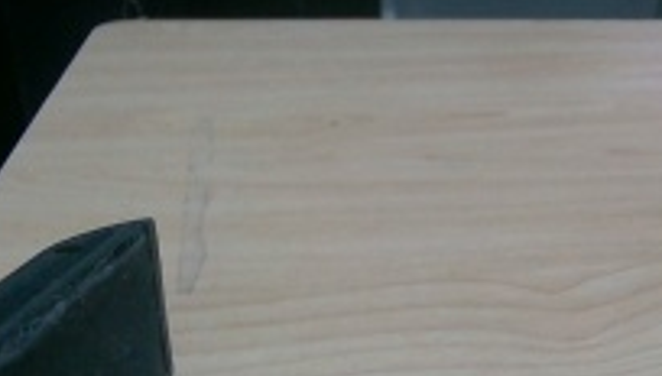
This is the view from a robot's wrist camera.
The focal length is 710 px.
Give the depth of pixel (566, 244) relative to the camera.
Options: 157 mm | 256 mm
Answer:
256 mm
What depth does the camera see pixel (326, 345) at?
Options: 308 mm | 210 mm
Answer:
210 mm
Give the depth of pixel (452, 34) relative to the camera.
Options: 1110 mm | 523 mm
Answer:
523 mm
